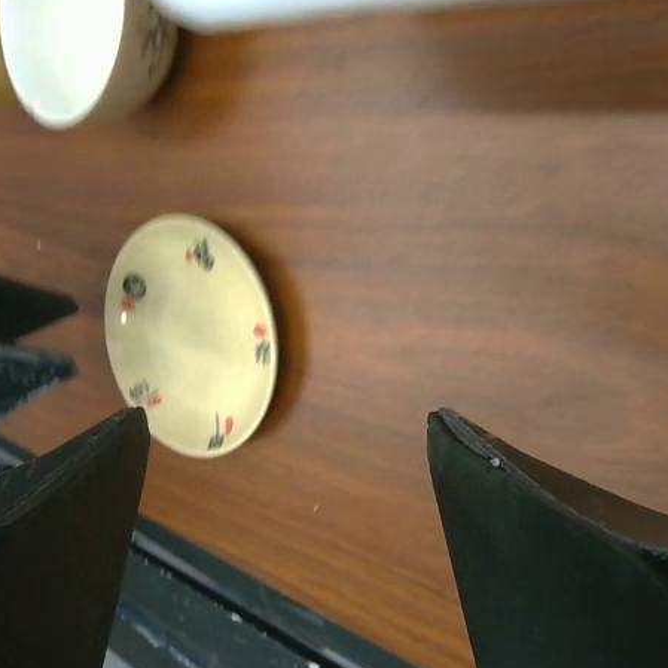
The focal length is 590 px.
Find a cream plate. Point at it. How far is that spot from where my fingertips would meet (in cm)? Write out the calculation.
Where the fingertips would meet: pixel (284, 419), depth ~ 14.9 cm
Cream plate: pixel (192, 334), depth ~ 38.5 cm
Forward = object depth - fingertip depth = 38.5 - 14.9 = 23.6 cm
Right of the fingertips ~ -6.2 cm
Down from the fingertips ~ -2.7 cm
Distance = sqrt(forward**2 + right**2 + down**2) = sqrt(23.6**2 + (-6.2)**2 + (-2.7)**2) = 24.5 cm
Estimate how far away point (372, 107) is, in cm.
28.5
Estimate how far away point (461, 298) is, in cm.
27.5
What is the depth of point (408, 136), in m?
0.277
